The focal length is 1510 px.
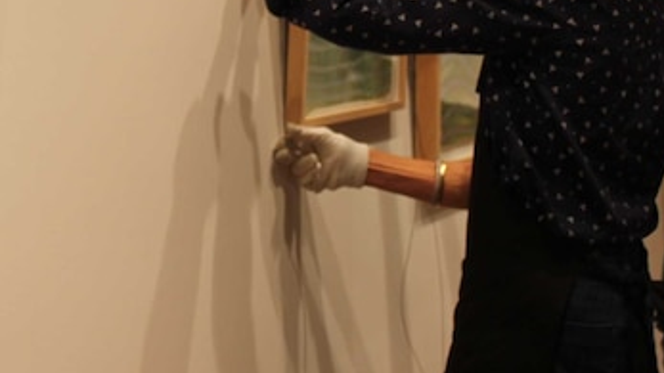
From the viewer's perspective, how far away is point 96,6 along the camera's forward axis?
1867 millimetres

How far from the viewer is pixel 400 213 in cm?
283

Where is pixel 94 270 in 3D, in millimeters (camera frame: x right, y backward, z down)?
(-300, -1895, 107)

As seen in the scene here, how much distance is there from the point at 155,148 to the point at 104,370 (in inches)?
12.1

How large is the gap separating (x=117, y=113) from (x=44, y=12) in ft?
0.68

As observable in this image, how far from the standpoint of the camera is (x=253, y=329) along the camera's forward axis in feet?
7.59

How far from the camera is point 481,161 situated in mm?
2099

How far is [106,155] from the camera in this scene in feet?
6.25

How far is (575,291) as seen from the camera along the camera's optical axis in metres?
2.06

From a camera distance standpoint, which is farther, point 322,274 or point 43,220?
point 322,274

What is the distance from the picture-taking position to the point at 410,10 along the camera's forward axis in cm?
196

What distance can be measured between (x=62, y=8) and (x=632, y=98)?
778 millimetres

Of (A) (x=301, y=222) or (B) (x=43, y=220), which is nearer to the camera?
(B) (x=43, y=220)

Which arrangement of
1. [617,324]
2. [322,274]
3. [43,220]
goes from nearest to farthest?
1. [43,220]
2. [617,324]
3. [322,274]

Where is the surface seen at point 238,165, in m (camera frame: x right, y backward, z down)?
(-0.14, -2.24, -0.03)

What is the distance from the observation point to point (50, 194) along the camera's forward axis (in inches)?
70.7

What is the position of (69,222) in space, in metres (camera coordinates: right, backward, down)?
(-0.32, -1.84, 0.04)

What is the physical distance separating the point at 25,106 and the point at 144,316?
1.33ft

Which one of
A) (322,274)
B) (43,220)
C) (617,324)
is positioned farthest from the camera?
(322,274)

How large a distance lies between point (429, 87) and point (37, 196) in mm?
1185

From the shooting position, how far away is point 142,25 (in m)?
1.98

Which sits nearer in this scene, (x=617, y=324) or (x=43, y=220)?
(x=43, y=220)

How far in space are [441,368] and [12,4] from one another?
1579 millimetres
